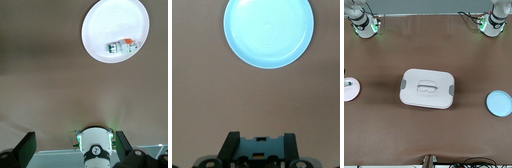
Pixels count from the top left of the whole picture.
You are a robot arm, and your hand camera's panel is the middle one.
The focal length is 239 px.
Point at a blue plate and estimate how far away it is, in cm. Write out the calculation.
Position in the image: (268, 24)
Edge pixels: (223, 23), (313, 23)
Apparent span = 313 - 223 = 90 px
Real span ≈ 18.7 cm
Depth = focal length * real span / apparent span = 239 * 18.7 / 90 = 49.7 cm
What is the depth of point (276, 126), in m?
0.569
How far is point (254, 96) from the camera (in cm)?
55.2
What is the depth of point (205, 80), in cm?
54.7
